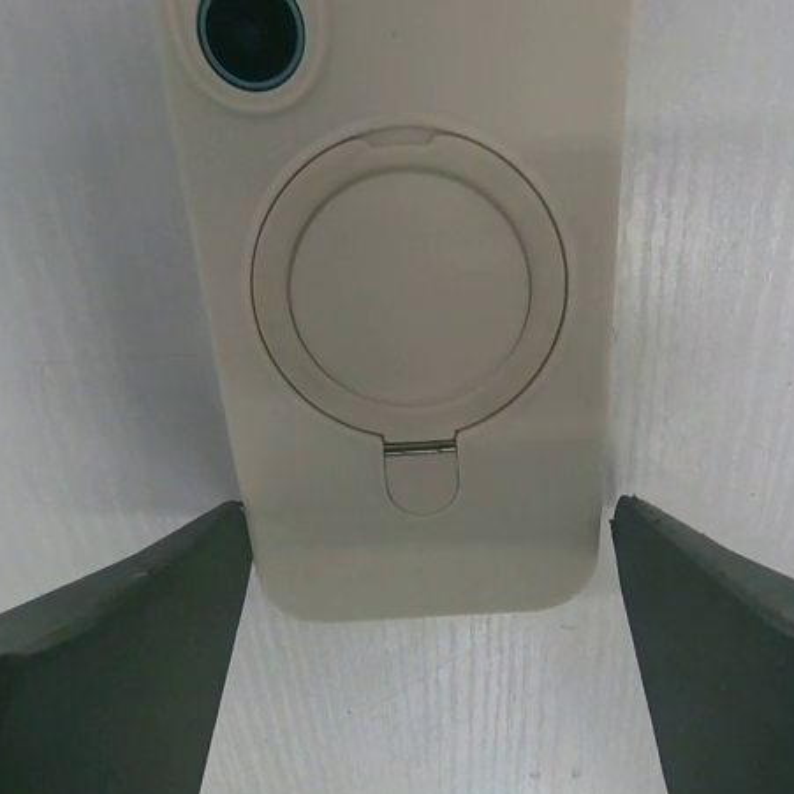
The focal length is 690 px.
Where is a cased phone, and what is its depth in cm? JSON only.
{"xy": [398, 166], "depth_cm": 10.6}
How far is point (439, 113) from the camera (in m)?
0.102
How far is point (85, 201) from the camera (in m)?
0.123
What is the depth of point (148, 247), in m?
0.127
